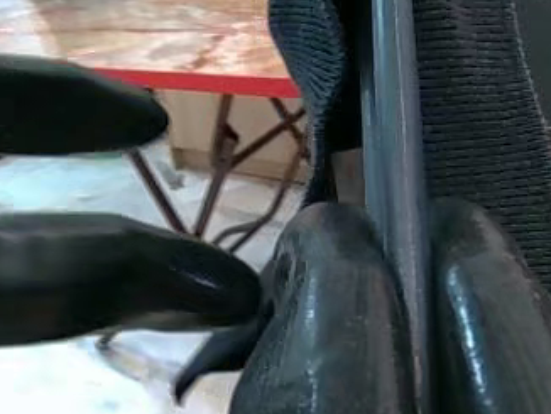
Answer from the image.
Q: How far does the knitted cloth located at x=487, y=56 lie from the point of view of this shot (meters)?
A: 0.125 meters
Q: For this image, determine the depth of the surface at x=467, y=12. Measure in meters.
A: 0.124 meters
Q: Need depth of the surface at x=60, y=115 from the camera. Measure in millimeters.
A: 200 millimeters
